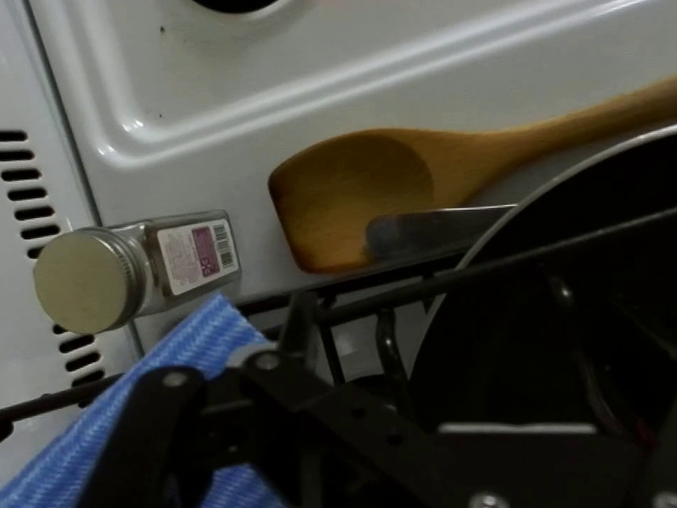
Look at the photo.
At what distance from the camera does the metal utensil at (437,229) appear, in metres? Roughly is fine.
0.26

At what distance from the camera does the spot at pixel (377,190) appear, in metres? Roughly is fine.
0.27

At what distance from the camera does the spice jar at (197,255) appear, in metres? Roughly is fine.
0.26

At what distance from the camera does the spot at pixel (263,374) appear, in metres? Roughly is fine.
0.11

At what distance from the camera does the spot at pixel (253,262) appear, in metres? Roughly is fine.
0.30

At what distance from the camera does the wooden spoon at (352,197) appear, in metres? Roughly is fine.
0.27

